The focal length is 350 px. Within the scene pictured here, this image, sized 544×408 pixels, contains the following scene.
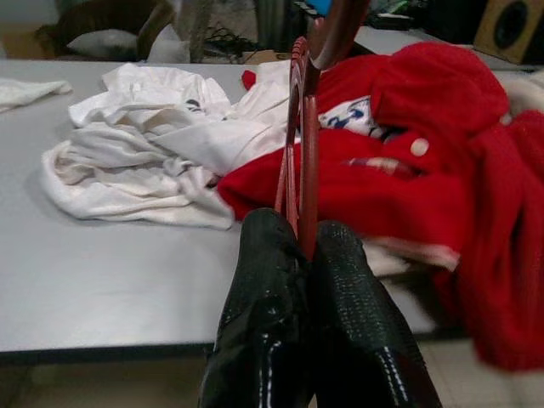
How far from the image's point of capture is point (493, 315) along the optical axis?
190 mm

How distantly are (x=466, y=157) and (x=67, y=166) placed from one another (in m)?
0.34

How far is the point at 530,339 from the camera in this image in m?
0.19

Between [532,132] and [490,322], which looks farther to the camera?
[532,132]

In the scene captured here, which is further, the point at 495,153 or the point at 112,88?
the point at 112,88

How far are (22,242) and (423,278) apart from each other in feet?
1.02

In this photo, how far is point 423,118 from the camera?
0.26 m

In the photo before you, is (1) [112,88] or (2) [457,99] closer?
(2) [457,99]

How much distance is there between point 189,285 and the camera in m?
0.24

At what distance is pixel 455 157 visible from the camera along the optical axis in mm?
236

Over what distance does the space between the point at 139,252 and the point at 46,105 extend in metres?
0.38

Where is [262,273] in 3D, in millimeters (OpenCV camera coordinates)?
(-2, 13, 65)

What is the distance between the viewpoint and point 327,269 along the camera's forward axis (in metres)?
0.07

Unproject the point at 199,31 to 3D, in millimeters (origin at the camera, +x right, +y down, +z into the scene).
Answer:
(-263, -636, 1269)

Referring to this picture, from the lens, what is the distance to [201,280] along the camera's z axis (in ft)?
0.82

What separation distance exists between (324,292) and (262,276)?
0.01 meters

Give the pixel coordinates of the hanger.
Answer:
[303, 128]

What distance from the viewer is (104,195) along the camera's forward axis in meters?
0.31
